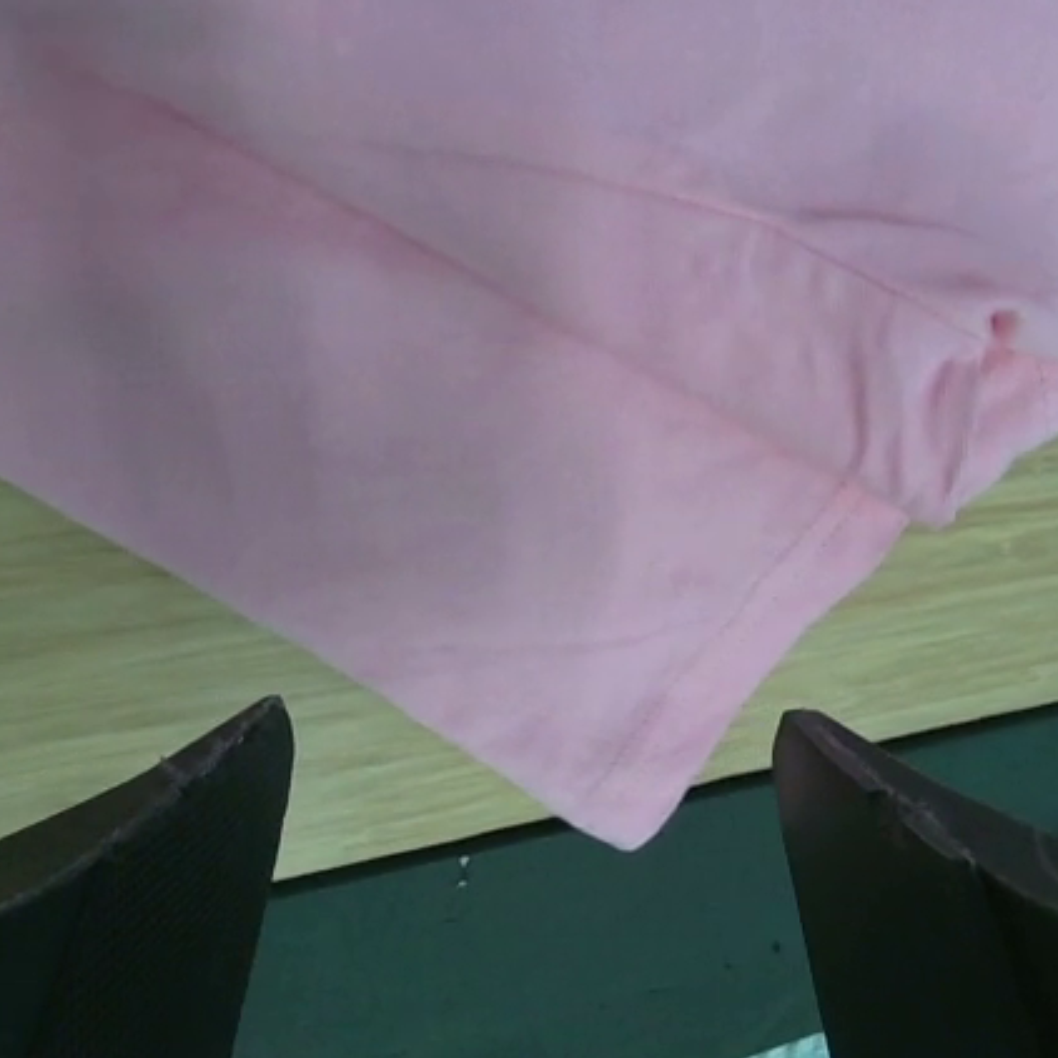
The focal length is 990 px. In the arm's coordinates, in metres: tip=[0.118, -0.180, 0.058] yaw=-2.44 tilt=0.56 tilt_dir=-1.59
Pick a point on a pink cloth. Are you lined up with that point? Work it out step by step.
Pink cloth: pixel (527, 349)
Spot straight below the gripper: (446, 600)
Error right in the picture ≈ 0.017 m
Error up in the picture ≈ 0.046 m
Picture right, in the arm's axes = (cos(yaw), sin(yaw)) = (cos(-2.44), sin(-2.44)) = (-0.764, -0.645)
Picture up, in the arm's axes = (-sin(yaw), cos(yaw)) = (0.645, -0.764)
Move = error right * picture right + error up * picture up = 0.017 * (-0.764, -0.645) + 0.046 * (0.645, -0.764) = (0.017, -0.046) m
Target = tip + move = (0.118, -0.180) + (0.017, -0.046) = (0.135, -0.226) m
Length of the move = sqrt(0.017^2 + (-0.046)^2) = 0.049 m
Lined up (within 0.02 m)? 0.049 >= 0.02, so no
